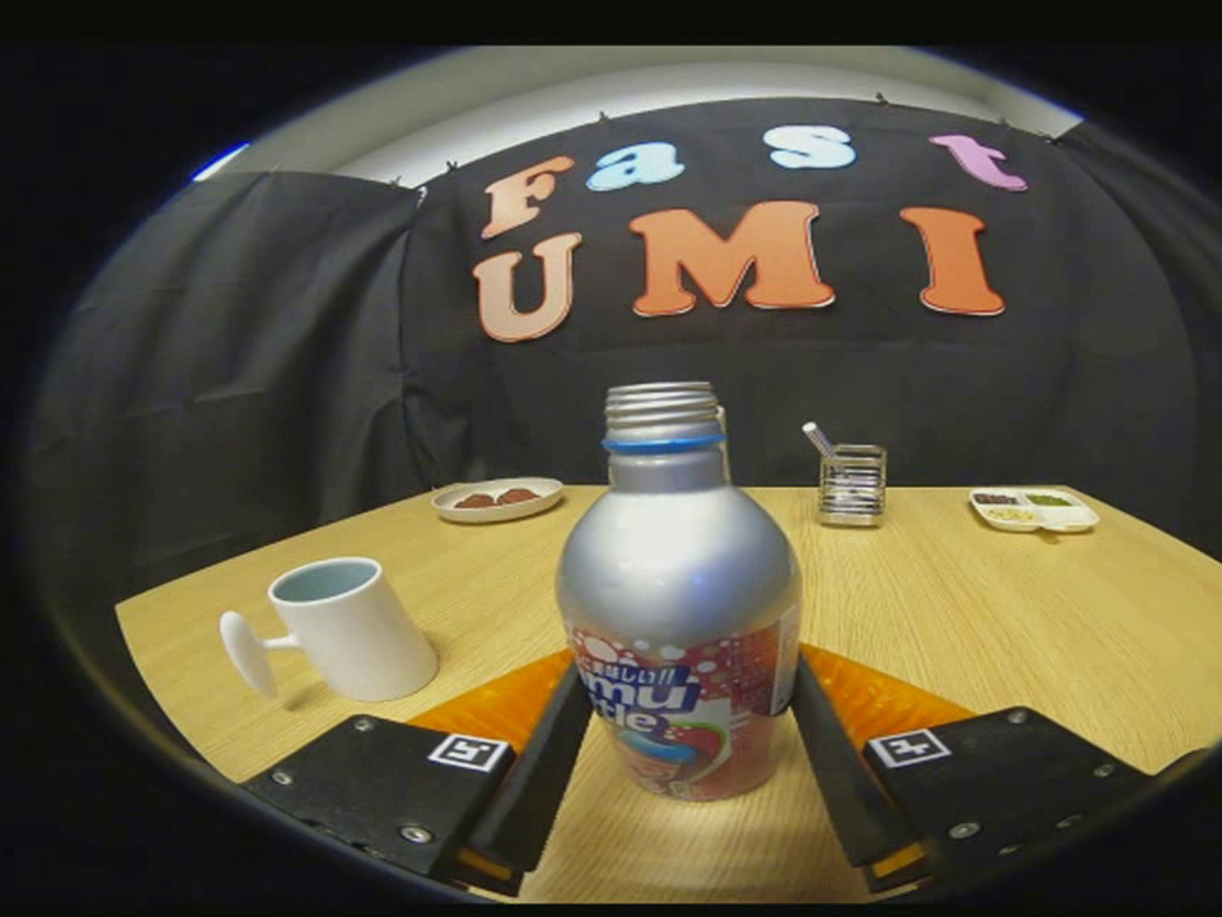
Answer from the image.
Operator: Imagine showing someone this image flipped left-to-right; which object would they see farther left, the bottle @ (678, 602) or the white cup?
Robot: the bottle
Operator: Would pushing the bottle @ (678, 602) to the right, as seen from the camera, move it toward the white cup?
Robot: no
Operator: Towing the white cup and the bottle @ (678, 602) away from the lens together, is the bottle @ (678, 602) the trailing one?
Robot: yes
